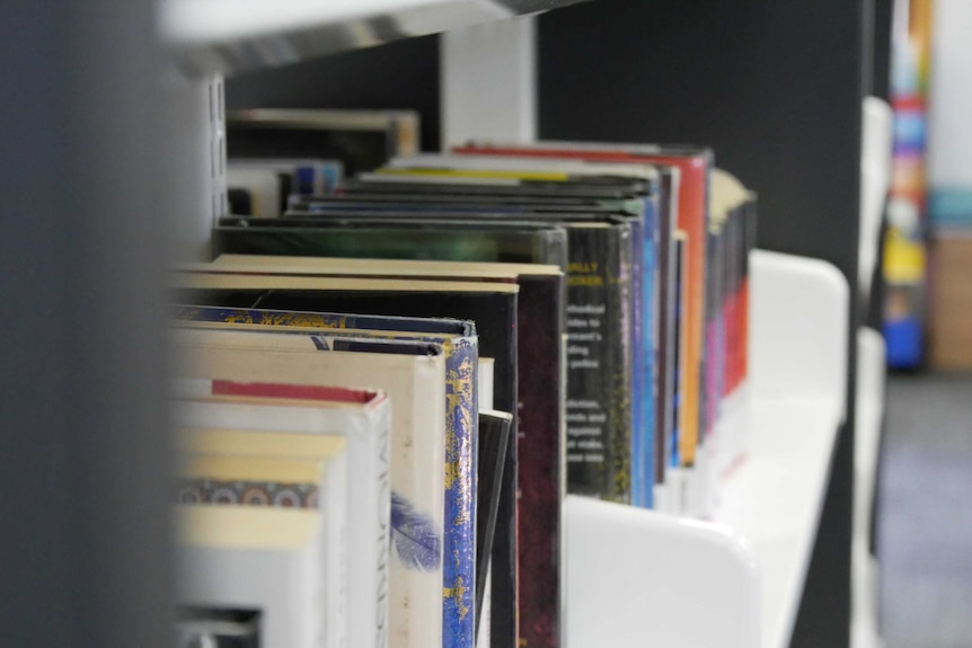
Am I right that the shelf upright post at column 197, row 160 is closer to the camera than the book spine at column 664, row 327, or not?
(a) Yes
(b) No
a
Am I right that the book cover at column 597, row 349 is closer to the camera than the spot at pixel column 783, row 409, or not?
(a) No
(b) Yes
b
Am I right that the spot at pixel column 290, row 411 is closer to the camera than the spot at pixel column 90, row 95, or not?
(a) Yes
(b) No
b
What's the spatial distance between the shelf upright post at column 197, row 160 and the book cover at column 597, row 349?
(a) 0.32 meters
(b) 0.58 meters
a
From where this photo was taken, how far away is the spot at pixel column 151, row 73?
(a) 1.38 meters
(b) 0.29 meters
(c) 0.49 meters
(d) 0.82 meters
d
